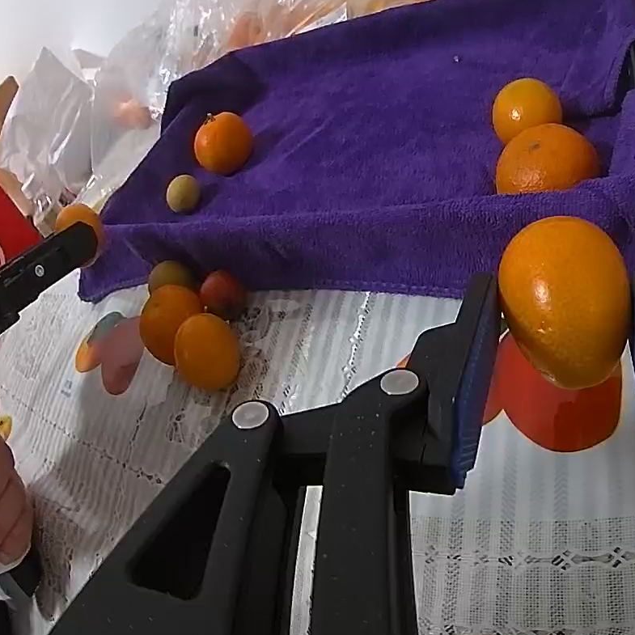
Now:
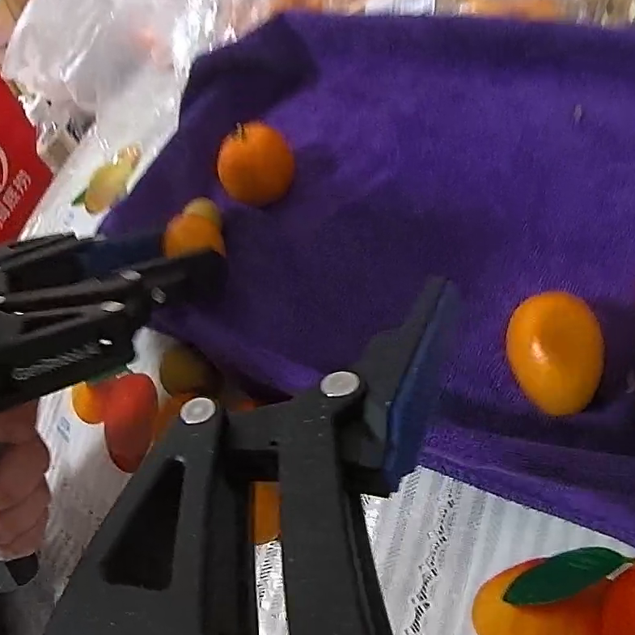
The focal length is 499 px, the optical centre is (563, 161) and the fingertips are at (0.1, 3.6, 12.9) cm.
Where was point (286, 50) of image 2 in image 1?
[240, 73]
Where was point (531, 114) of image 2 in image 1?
[422, 68]
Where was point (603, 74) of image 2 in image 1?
[474, 30]
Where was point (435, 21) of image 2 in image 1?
[346, 24]
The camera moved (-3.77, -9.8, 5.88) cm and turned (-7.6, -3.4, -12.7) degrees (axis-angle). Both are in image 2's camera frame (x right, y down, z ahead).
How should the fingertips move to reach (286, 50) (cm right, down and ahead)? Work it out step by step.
Match in image 1: (240, 73)
Lens distortion: too large to triangulate
Depth by eye ≈ 28.0 cm
Right of the camera ≈ -17.8 cm
Down from the camera ≈ -7.1 cm
From the fingertips = (right, down, depth) − fingertips = (-17.8, -7.1, 28.0) − (0.1, 3.6, 12.9) = (-17.9, -10.7, 15.1) cm
Would closing now pinch that exact spot? no
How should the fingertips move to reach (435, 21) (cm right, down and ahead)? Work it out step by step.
Match in image 1: (346, 24)
Lens distortion: too large to triangulate
Depth by eye ≈ 27.1 cm
Right of the camera ≈ -7.3 cm
Down from the camera ≈ -8.0 cm
From the fingertips = (right, down, depth) − fingertips = (-7.3, -8.0, 27.1) − (0.1, 3.6, 12.9) = (-7.4, -11.6, 14.2) cm
Would closing now pinch that exact spot? no
